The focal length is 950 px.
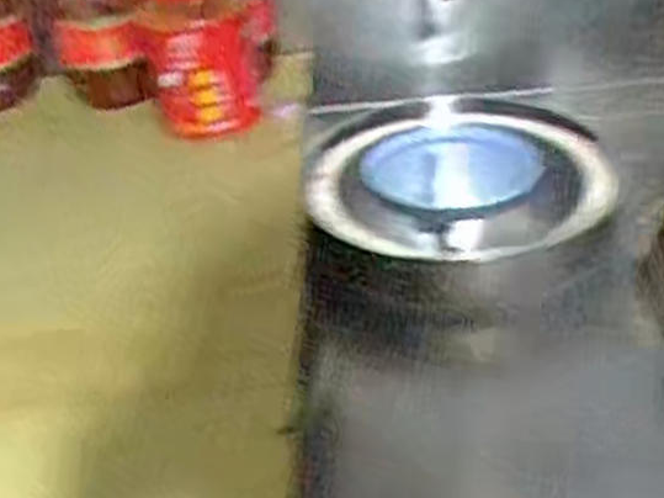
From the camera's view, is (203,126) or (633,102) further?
(633,102)

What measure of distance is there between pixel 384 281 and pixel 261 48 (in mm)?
244

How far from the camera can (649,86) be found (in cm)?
109.9

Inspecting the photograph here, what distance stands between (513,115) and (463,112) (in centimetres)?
5.3

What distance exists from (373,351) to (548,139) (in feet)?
1.107

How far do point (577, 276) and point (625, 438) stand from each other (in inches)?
6.10

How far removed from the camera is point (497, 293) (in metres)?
0.800

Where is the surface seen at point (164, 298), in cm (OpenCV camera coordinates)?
(-12.0, 3.6, 68.0)

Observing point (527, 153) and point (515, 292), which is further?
point (527, 153)

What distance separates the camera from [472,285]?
804mm

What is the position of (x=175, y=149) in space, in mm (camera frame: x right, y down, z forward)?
(-144, -91, 884)

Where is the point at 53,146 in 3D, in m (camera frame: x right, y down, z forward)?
(-0.266, -0.098, 0.917)

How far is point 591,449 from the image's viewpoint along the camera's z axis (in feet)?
2.370

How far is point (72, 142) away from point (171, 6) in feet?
0.542

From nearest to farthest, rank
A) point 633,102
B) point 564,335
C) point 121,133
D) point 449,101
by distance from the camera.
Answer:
point 564,335 < point 121,133 < point 449,101 < point 633,102

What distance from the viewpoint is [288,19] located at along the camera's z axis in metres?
1.159

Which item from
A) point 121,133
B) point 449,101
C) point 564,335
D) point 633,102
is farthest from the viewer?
point 633,102

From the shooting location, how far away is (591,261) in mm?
832

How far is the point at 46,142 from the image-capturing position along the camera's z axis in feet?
3.008

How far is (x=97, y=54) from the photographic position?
910 millimetres

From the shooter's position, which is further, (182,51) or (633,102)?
(633,102)

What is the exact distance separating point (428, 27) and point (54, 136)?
418 mm

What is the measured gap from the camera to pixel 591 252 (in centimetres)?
83.3
